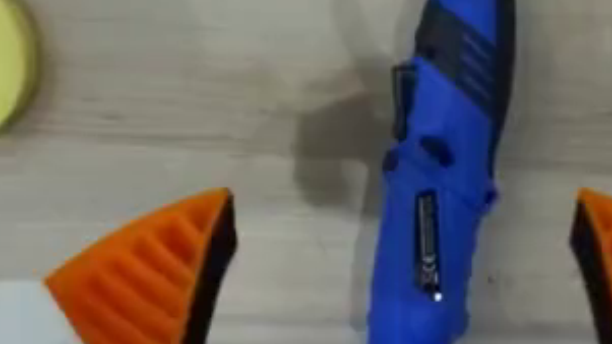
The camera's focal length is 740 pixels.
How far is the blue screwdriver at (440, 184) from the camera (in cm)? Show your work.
Actual span ≈ 5.3 cm
Endpoints: (383, 177), (495, 192)
Span in the image = √((495 − 383)² + (192 − 177)²) = 113 px
Depth = focal length × actual span / span in the image = 740 × 5.3 / 113 = 34.7 cm
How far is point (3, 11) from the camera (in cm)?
34.5
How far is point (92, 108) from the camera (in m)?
0.369
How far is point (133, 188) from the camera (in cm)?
37.6
